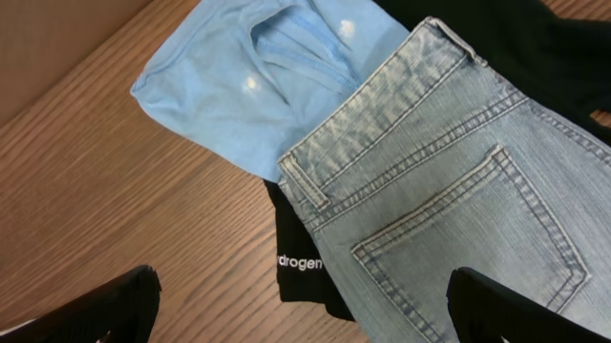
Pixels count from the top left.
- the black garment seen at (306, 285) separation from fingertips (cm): 17.7
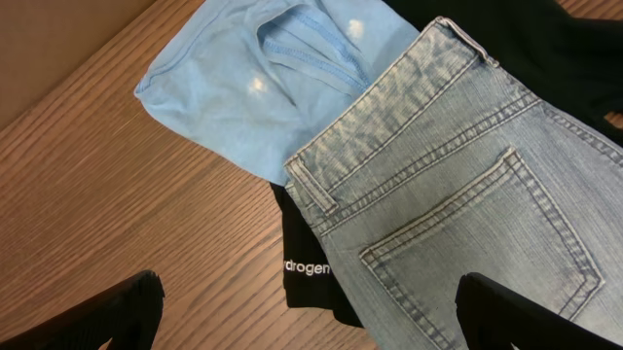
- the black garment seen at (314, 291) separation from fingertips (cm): 17.6
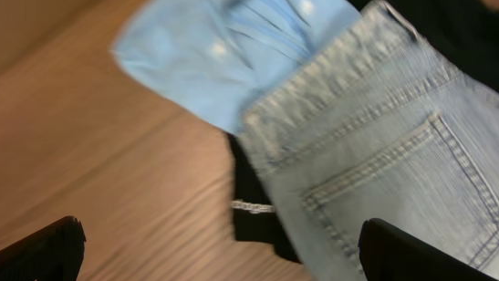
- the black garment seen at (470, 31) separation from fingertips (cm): 31.9
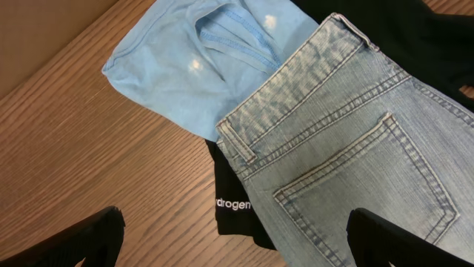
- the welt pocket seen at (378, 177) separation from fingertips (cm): 18.1
